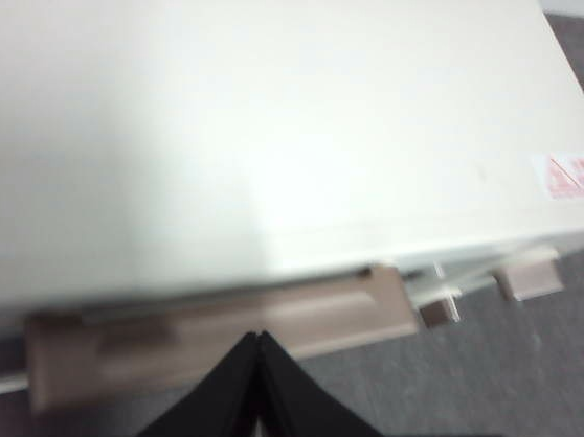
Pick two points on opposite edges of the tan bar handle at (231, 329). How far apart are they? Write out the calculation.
True size ~ 13.5 cm
Edge pixels: (27, 363), (409, 300)
Size in pixels = sqrt((409 - 27)**2 + (363 - 300)**2) = 387 px
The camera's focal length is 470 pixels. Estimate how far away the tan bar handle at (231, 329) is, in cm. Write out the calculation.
Depth = focal length * true size / size in pixels = 470 * 13.5 / 387 = 16.4 cm
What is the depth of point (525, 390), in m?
0.43
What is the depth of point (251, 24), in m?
0.20
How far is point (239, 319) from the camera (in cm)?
16.2
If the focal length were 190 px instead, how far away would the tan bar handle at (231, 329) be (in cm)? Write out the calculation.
Depth = focal length * true size / size in pixels = 190 * 13.5 / 387 = 6.6 cm
